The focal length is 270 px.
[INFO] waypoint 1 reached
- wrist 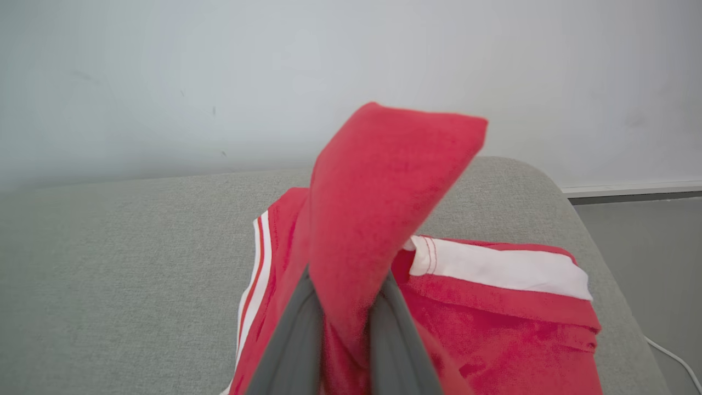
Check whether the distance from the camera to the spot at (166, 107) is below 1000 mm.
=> yes
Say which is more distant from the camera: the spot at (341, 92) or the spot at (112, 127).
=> the spot at (112, 127)
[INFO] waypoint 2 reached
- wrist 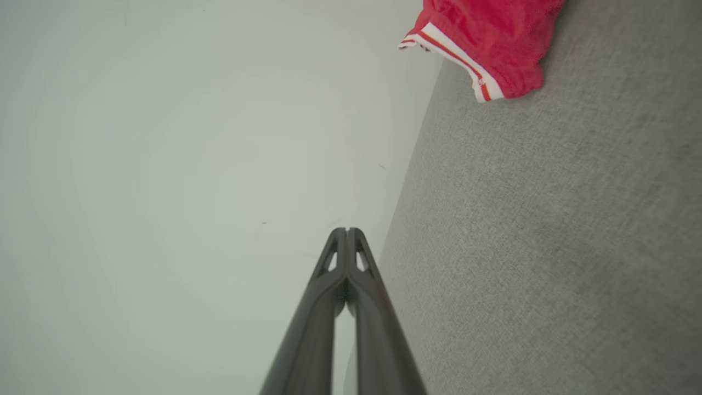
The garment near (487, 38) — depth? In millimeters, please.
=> about 131 mm
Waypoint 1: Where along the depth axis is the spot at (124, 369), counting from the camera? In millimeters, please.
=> about 228 mm
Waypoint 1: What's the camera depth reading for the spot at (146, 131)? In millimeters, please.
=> about 466 mm
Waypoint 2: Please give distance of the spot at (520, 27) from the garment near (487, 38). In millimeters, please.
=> about 15 mm
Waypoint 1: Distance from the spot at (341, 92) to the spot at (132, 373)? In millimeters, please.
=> about 389 mm
